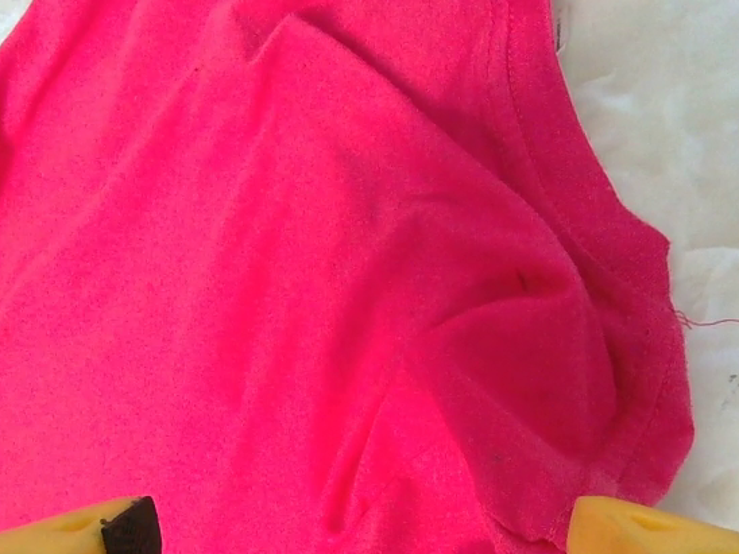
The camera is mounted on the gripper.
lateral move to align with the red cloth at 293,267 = 2.7 cm to the left
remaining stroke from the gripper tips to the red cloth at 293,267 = 13.4 cm
